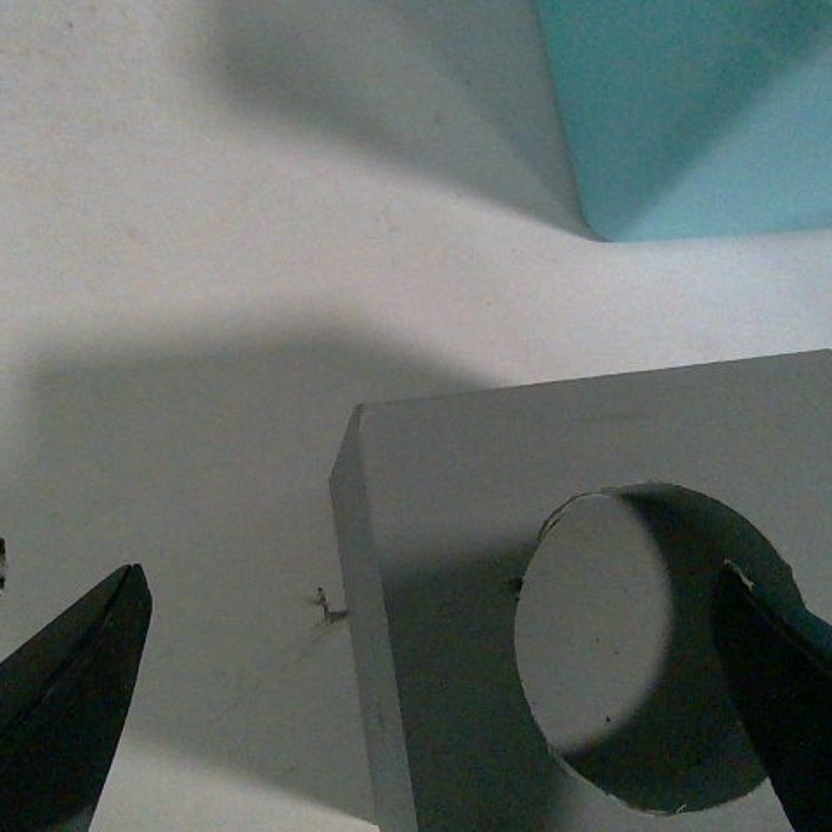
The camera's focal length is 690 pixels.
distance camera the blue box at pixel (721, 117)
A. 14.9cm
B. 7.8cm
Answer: A
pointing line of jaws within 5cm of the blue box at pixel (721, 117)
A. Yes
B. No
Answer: B
